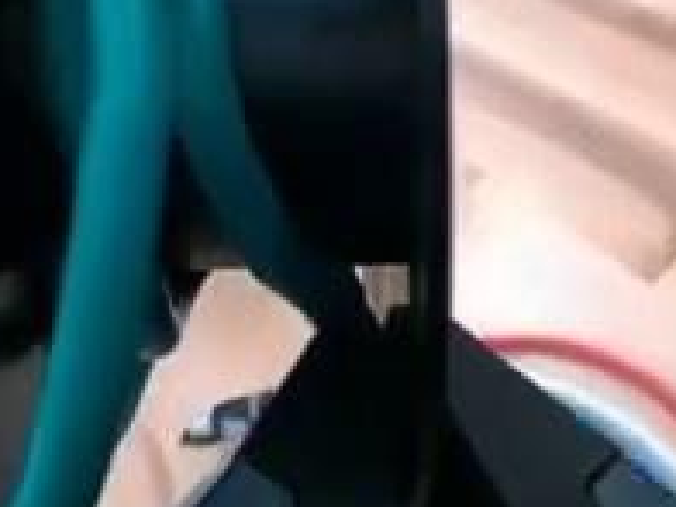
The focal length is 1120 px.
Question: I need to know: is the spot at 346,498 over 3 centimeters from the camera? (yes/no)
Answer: Yes

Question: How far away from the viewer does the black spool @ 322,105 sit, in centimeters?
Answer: 10.2 centimeters

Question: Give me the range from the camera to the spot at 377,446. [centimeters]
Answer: 7.4 centimeters

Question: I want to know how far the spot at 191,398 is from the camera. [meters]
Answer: 0.489 meters

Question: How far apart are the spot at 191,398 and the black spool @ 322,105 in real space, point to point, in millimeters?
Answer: 400 millimeters

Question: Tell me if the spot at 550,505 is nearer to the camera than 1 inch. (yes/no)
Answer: No

